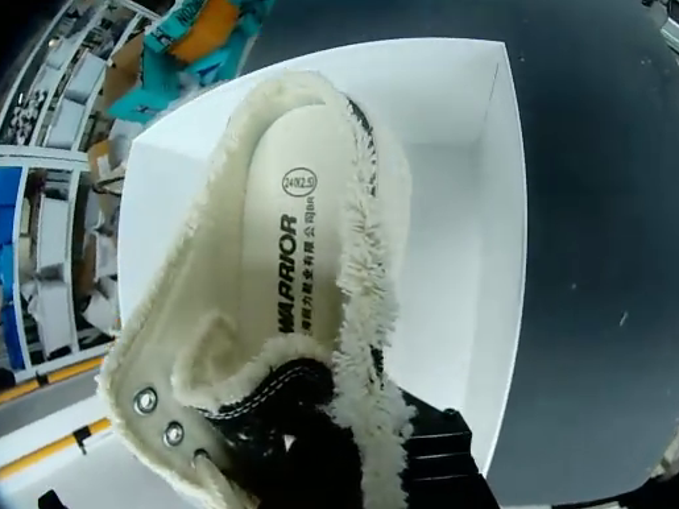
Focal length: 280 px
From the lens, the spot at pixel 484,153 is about 0.188 m away.
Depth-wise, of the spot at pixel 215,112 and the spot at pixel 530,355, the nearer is the spot at pixel 215,112.
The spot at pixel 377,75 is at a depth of 0.133 m.
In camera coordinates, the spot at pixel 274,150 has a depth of 0.105 m.
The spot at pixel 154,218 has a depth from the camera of 0.230 m.
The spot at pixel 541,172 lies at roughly 0.199 m from the camera.
